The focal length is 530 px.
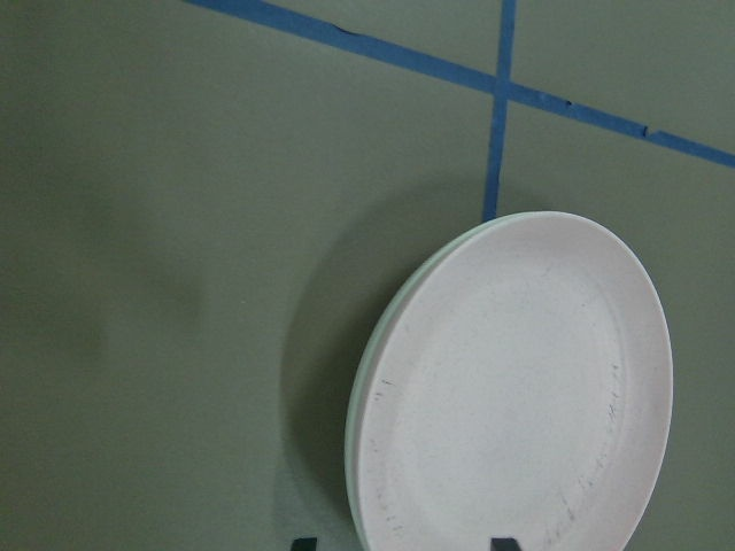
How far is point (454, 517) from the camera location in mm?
291

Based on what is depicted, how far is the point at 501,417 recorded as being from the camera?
30.1cm

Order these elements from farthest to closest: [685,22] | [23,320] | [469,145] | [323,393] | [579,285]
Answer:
[685,22], [579,285], [469,145], [323,393], [23,320]

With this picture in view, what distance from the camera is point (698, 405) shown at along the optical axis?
0.406 m

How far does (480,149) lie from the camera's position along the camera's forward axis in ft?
0.953

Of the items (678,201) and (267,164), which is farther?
(678,201)

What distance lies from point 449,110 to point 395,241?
0.246 feet

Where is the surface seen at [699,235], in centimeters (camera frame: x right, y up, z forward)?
(24.1, 3.1, 38.7)

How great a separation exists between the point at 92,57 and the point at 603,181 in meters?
0.287

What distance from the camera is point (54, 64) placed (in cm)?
19.8

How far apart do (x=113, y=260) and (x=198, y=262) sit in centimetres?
3.3

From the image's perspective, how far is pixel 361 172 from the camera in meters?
0.259

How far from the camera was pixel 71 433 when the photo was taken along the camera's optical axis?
8.37 inches

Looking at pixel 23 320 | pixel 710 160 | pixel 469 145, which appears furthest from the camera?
pixel 710 160

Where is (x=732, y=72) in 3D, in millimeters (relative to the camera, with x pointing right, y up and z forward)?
(266, 150, 387)

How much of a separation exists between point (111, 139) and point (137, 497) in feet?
0.488

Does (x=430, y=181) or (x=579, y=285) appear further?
(x=579, y=285)

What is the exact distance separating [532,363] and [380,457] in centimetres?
10.8

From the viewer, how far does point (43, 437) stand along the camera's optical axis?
0.208 meters

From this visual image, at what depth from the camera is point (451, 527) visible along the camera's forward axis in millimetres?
291

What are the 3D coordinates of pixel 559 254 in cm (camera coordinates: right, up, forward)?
(10.5, 1.3, 29.3)

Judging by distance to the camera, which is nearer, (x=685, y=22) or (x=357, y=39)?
(x=357, y=39)
